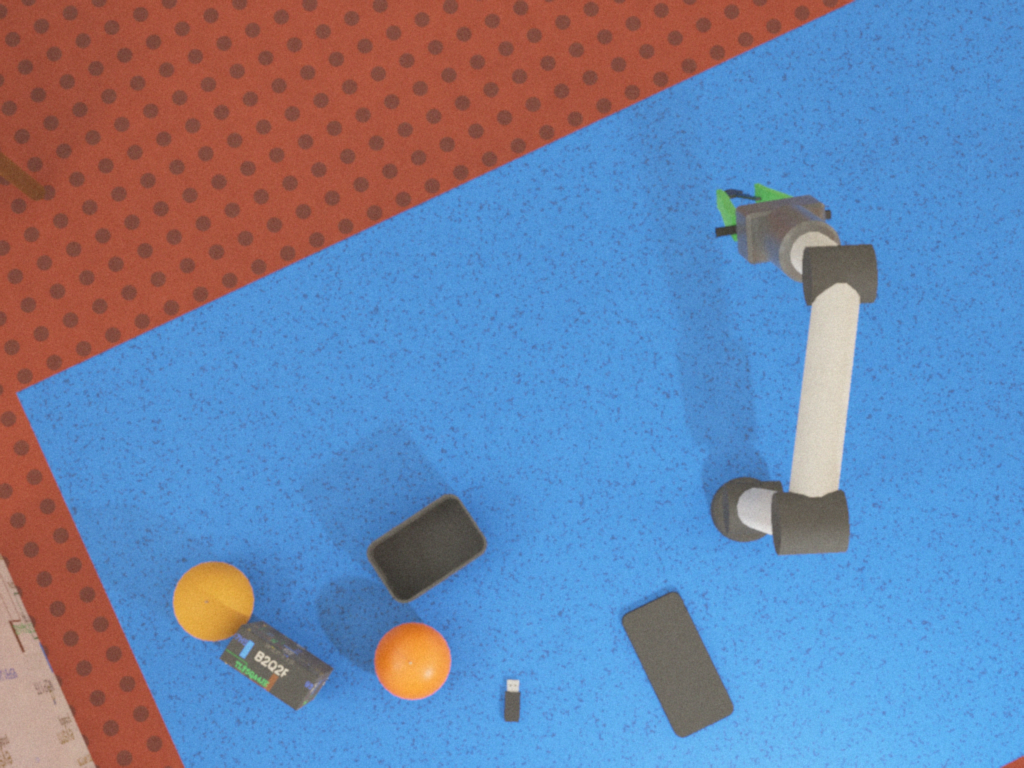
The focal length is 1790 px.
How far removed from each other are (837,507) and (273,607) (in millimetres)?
688

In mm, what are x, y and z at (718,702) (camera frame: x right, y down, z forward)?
(216, 334, 1875)

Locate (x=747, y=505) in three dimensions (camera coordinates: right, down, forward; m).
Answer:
(0.227, 0.117, 1.721)

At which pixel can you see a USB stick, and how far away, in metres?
(512,702), 1.875 metres

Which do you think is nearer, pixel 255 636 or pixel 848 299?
pixel 848 299

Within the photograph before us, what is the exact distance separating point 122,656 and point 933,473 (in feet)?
4.713

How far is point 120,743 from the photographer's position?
9.193 ft

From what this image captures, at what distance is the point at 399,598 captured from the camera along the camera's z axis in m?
1.860

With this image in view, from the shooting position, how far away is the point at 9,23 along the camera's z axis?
2922 mm

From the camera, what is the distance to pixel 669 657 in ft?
6.167

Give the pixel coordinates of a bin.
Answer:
(426, 548)

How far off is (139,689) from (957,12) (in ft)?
5.352

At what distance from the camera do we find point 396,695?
1839 mm

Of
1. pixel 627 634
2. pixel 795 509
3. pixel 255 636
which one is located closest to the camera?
pixel 795 509

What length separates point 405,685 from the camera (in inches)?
71.60

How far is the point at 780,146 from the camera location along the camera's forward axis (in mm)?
1945

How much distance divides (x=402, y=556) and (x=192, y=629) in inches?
9.10

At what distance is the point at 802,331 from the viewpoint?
1.924 metres

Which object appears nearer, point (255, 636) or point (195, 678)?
point (255, 636)
